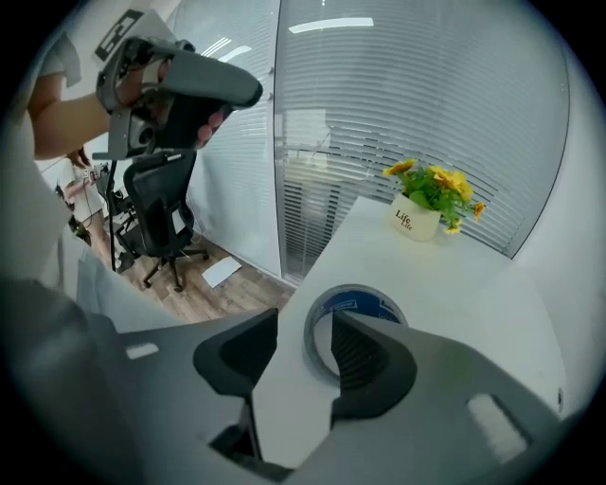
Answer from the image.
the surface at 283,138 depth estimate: 0.489 m
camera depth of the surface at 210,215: 1.054 m
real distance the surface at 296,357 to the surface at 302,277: 0.835 m
